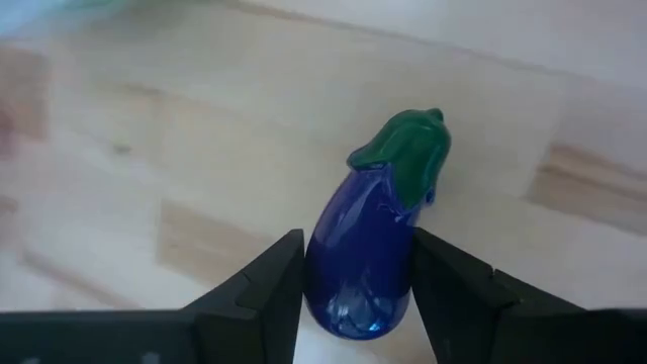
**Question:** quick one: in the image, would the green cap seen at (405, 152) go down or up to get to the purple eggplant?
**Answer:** Down.

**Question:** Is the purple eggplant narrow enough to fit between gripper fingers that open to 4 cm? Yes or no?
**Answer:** Yes.

